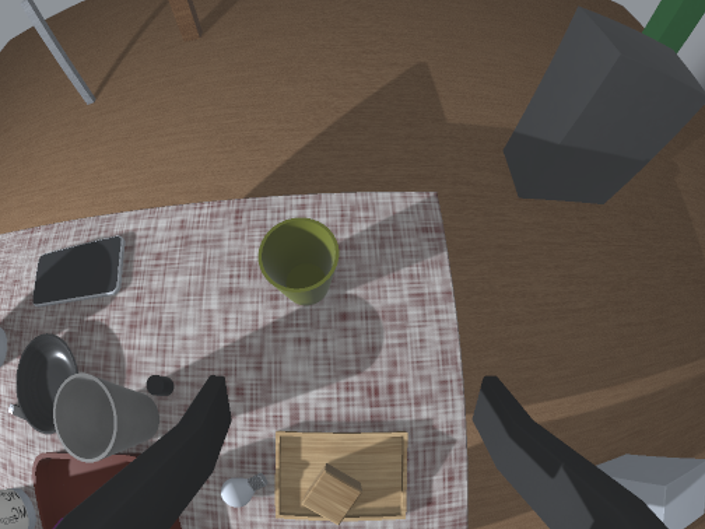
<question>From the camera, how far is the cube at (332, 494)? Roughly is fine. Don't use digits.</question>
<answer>ten inches</answer>
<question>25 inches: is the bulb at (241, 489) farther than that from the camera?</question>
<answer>no</answer>
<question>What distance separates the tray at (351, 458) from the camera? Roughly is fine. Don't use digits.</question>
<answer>eleven inches</answer>
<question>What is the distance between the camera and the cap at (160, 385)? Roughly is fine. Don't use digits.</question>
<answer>eleven inches</answer>
